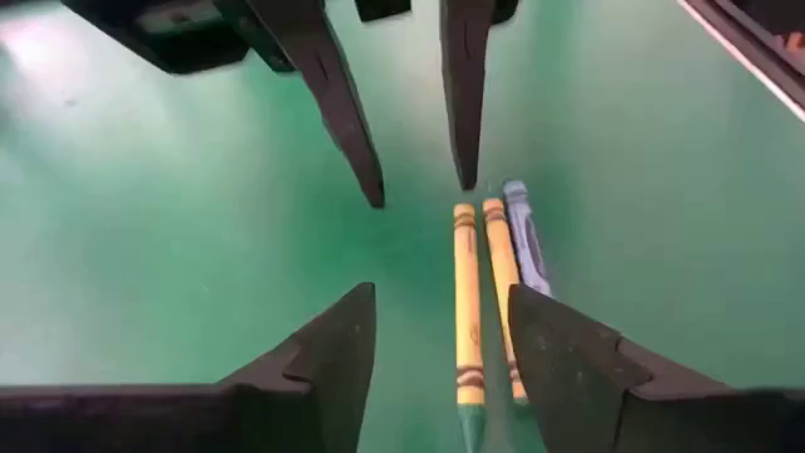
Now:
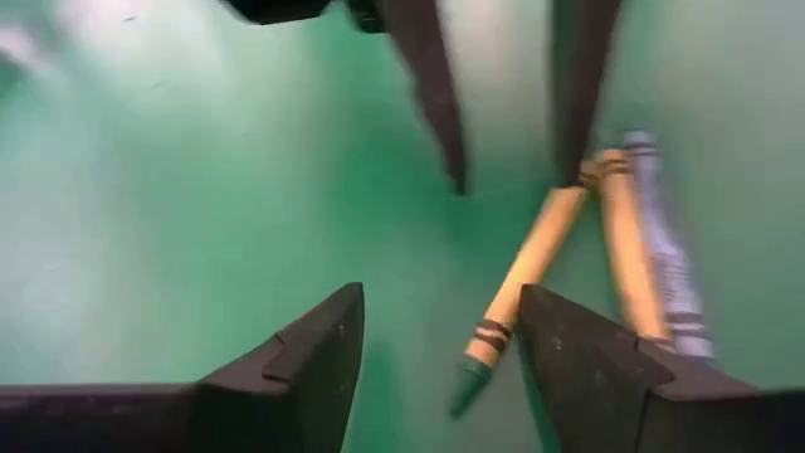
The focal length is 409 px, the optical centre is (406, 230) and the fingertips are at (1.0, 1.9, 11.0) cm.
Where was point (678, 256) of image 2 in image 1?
[547, 288]
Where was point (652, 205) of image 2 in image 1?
[527, 246]
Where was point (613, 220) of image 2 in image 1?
[499, 263]
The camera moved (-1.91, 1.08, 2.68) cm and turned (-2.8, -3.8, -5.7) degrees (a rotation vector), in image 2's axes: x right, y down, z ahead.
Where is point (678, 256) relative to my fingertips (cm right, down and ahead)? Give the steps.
In image 1: (547, 288)
Lens distortion: small
Corrected for the turn = (547, 288) rotated by (2.8, 3.8, 5.7) degrees = (571, 284)
Parallax in x = 571 - 678 = -107 px
Pixels from centre = 571 - 406 = 165 px
Depth = (focal length · move right - pixels from centre · move ahead) / parallax = (409 · (-1.91) - 165 · 2.68) / (-107) = (-781.19 - 442.2) / (-107) = -1223.39 / (-107) = 11.4 cm
Right of the camera = (x - centre x) · depth / focal length = (678 - 406) · 11.4 / 409 = 7.6 cm
Down from the camera = (y - centre y) · depth / focal length = (256 - 230) · 11.4 / 409 = 0.7 cm
From the fingertips = (right, down, depth) - fingertips = (7.6, 0.7, 11.4) - (1.0, 1.9, 11.0) = (6.6, -1.2, 0.4) cm
Between the fingers? no
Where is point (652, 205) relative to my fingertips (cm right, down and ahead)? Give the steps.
In image 1: (527, 246)
Lens distortion: small
Corrected for the turn = (527, 246) rotated by (2.8, 3.8, 5.7) degrees = (556, 240)
Parallax in x = 556 - 652 = -96 px
Pixels from centre = 556 - 406 = 150 px
Depth = (focal length · move right - pixels from centre · move ahead) / parallax = (409 · (-1.91) - 150 · 2.68) / (-96) = (-781.19 - 402) / (-96) = -1183.19 / (-96) = 12.3 cm
Right of the camera = (x - centre x) · depth / focal length = (652 - 406) · 12.3 / 409 = 7.4 cm
Down from the camera = (y - centre y) · depth / focal length = (205 - 230) · 12.3 / 409 = -0.8 cm
From the fingertips = (right, down, depth) - fingertips = (7.4, -0.8, 12.3) - (1.0, 1.9, 11.0) = (6.4, -2.7, 1.3) cm
Between the fingers? no
